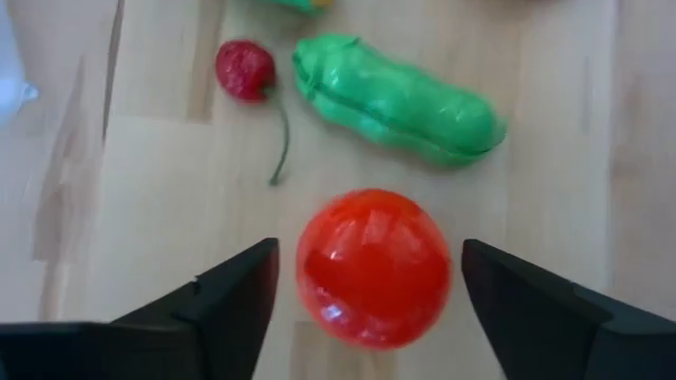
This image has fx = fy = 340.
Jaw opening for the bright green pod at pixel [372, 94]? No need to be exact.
About 0.03 m.
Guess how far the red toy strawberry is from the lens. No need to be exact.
Estimated at 0.13 m.
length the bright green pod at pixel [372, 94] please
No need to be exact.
0.08 m.
